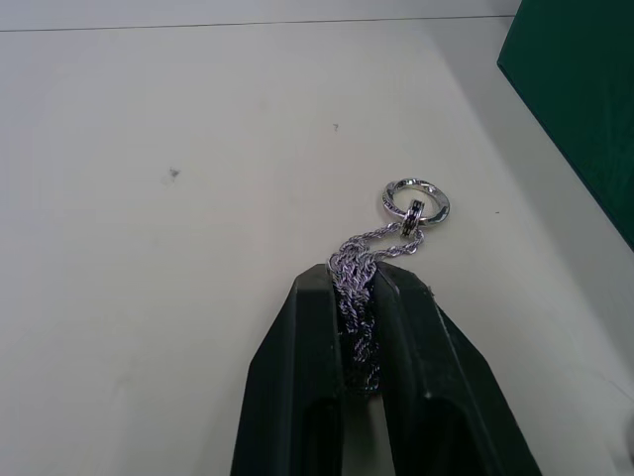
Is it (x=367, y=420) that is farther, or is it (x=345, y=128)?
(x=345, y=128)

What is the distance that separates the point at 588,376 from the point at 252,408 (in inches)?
3.09

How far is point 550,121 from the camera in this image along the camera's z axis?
5.44 inches

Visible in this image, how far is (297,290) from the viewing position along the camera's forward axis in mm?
80

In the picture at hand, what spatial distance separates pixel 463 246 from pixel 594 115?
0.200 ft

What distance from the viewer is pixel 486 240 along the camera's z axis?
0.364 ft

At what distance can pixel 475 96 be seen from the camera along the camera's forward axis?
0.154 m

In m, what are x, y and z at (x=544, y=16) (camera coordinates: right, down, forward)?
(0.079, -0.077, 0.135)

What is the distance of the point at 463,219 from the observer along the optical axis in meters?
0.115

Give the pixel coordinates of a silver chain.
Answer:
(354, 268)

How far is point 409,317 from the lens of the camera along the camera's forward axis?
70 mm

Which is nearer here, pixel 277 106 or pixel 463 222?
pixel 463 222

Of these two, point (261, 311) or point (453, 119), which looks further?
point (453, 119)

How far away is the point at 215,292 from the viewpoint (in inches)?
3.89

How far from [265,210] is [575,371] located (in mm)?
88

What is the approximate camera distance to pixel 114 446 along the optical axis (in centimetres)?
7.8

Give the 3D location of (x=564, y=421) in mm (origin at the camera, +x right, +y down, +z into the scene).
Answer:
(53, 40, 83)

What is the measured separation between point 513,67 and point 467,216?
8.0 centimetres
